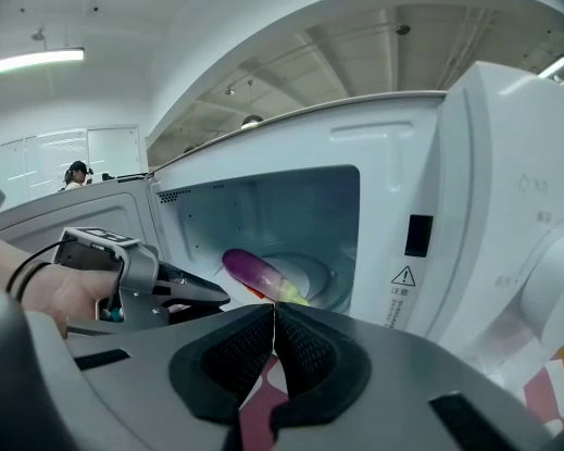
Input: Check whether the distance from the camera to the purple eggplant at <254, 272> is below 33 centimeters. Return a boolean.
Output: True
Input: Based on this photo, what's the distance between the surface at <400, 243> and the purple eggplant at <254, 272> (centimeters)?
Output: 18.8 centimeters
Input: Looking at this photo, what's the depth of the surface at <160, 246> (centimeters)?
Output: 24.2 centimeters
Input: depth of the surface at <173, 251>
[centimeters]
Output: 25.9 centimeters
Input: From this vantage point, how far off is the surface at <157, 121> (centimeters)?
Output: 200.1 centimeters
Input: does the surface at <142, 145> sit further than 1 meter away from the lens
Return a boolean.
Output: True
